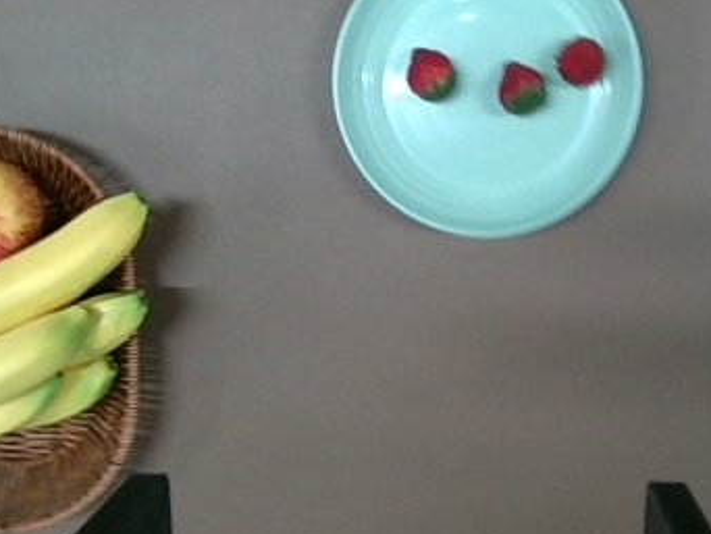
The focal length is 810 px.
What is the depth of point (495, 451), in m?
0.571
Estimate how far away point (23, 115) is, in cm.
55.2
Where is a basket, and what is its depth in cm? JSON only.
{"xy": [17, 478], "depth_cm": 56.8}
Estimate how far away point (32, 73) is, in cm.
54.9
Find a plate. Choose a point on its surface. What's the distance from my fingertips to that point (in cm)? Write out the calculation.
Where the fingertips would meet: at (409, 527), depth ≈ 16.4 cm
Plate: at (483, 169), depth ≈ 54.5 cm
Forward = object depth - fingertip depth = 54.5 - 16.4 = 38.1 cm
Right of the fingertips ≈ 2.6 cm
Down from the fingertips ≈ -9.8 cm
Total distance = √(forward² + right² + down²) = √(38.1² + 2.6² + (-9.8)²) = 39.4 cm
